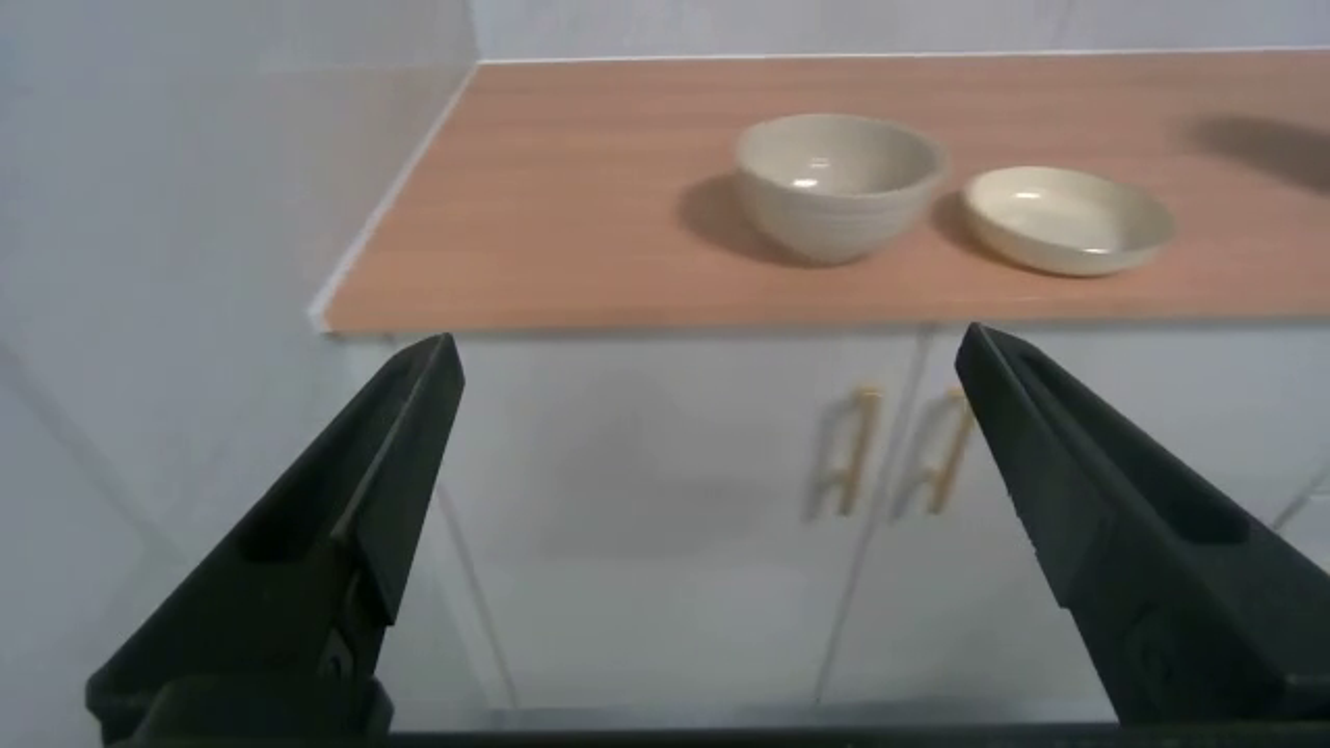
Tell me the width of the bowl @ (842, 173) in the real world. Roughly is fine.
13 centimetres.
